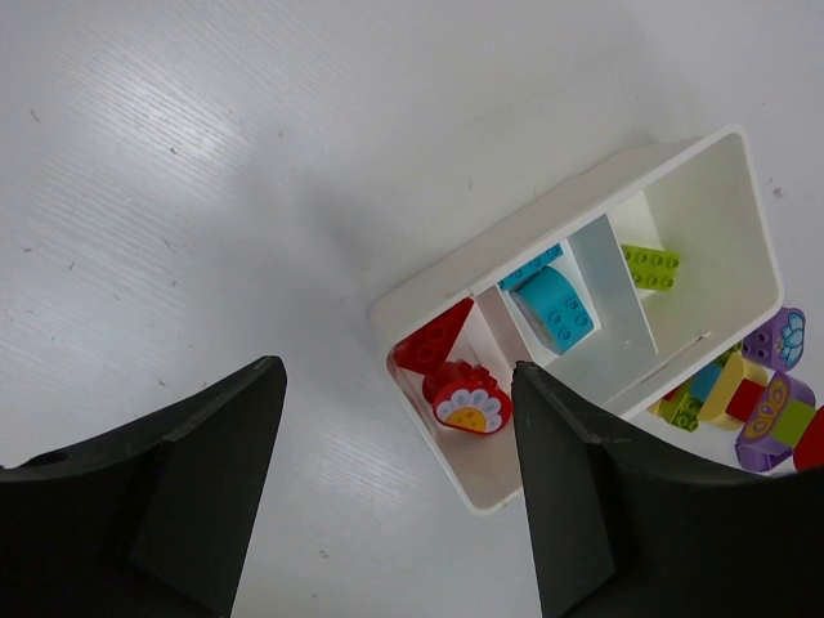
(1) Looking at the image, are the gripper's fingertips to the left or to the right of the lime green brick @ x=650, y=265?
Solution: left
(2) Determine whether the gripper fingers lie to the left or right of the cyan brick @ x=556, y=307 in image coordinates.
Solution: left
